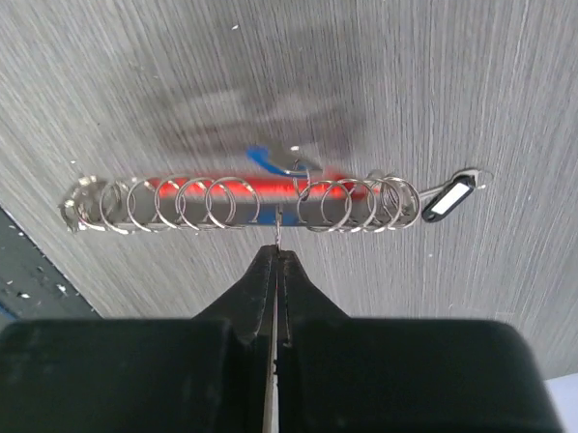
Prompt: Give me the range from the camera to the point at (541, 266). (in centimeters)
Response: 37.8 centimeters.

Prompt: How far is the point at (223, 91) from where the picture was taken, in centimeters?
Response: 21.0 centimeters.

Prompt: Which is farther out, the point at (36, 90) or the point at (534, 112)?
Response: The point at (534, 112).

Prompt: Camera distance of the point at (572, 216), in centimeters?
Response: 33.4 centimeters.

Prompt: So is the point at (131, 5) further from the camera than 11 centimeters, would you say?
Response: Yes.

Prompt: Give me the range from the camera to the point at (513, 113). (in centimeters)
Response: 25.3 centimeters.

